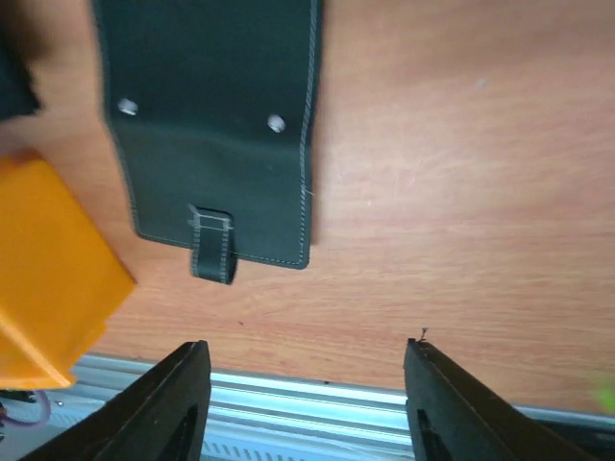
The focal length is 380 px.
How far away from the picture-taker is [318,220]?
0.652 ft

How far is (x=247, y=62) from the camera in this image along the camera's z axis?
0.159 m

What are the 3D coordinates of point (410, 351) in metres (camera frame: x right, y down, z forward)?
(0.026, 0.030, 0.093)

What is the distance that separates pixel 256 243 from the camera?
20.2cm

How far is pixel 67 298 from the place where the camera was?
0.221 metres

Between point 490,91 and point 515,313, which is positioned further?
point 515,313

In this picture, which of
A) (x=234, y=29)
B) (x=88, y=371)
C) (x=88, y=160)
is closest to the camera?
(x=234, y=29)

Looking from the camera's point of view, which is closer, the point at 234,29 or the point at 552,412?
the point at 234,29

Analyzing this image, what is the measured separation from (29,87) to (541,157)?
230 millimetres

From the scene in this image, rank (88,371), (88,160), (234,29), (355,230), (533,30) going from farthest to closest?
(88,371) > (88,160) > (355,230) > (234,29) > (533,30)

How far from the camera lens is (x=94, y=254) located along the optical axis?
0.796ft

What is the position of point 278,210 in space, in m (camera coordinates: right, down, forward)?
(-0.013, -0.008, 0.188)

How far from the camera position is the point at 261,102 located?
0.165 meters

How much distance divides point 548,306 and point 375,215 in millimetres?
101

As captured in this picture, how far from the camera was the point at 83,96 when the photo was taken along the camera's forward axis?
0.195 meters

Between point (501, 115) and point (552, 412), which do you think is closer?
point (501, 115)

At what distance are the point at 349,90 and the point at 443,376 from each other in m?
0.124

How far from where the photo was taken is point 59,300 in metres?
0.216

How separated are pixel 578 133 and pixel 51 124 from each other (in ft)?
0.849

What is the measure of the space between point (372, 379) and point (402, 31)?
0.696 ft

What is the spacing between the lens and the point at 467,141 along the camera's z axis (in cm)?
15.8

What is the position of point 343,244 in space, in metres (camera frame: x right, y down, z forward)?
(0.021, 0.009, 0.203)

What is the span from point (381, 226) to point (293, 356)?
4.98 inches
